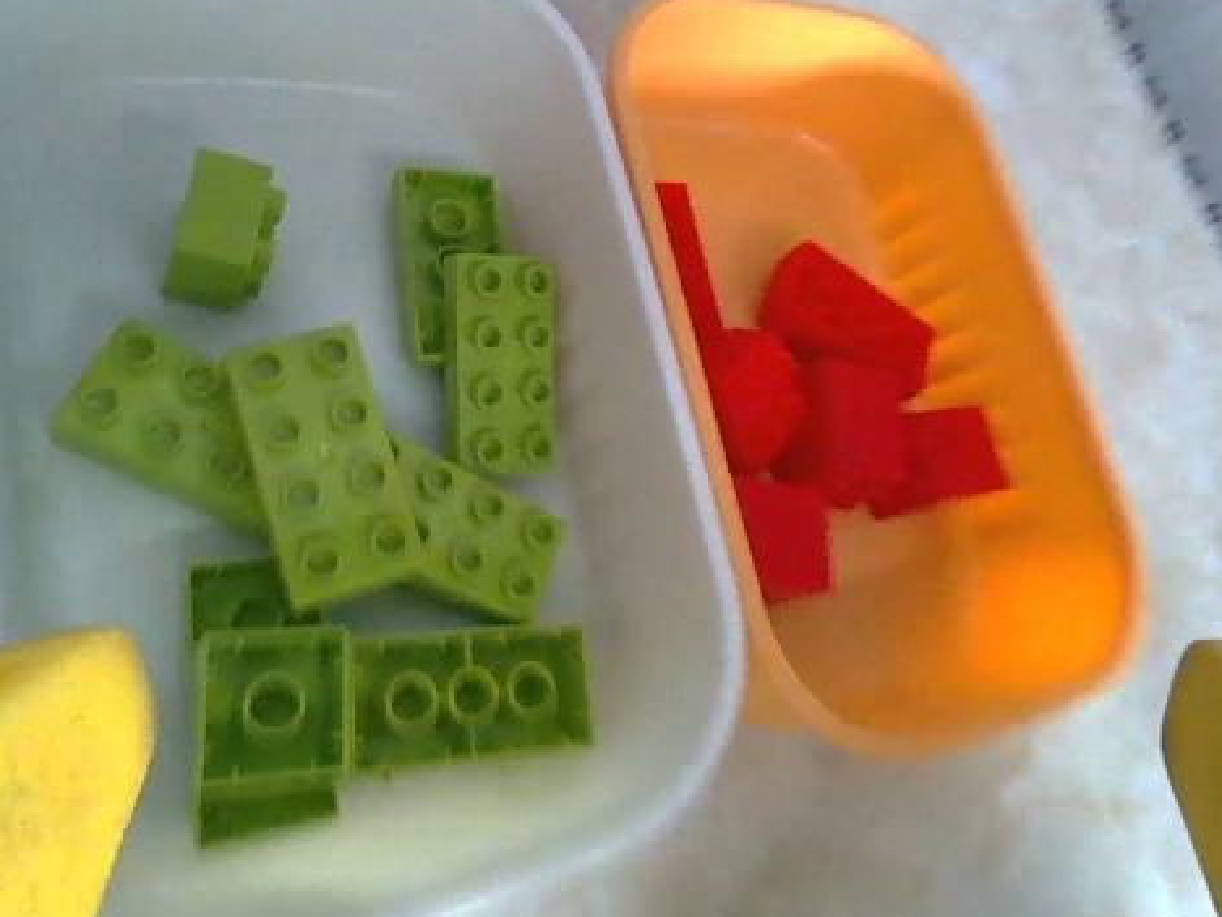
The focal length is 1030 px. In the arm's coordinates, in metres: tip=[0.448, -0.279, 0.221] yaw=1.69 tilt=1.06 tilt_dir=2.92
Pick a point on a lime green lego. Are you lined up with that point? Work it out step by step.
Lime green lego: at (500, 299)
Where the gripper would land if lowered straight down: (262, 794)
Error right in the image ≈ 0.042 m
Error up in the image ≈ 0.133 m
Image right, in the arm's axes = (cos(yaw), sin(yaw)) = (cos(1.69), sin(1.69)) = (-0.119, 0.993)
Image up, in the arm's axes = (-sin(yaw), cos(yaw)) = (-0.993, -0.119)
Move = error right × image right + error up × image up = 0.042 × (-0.119, 0.993) + 0.133 × (-0.993, -0.119) = (-0.137, 0.026) m
New position = tip + move = (0.448, -0.279) + (-0.137, 0.026) = (0.311, -0.253) m
Distance to move = √((-0.137)² + 0.026²) = 0.139 m
Lined up (within 0.02 m)? 0.139 ≥ 0.02, so no
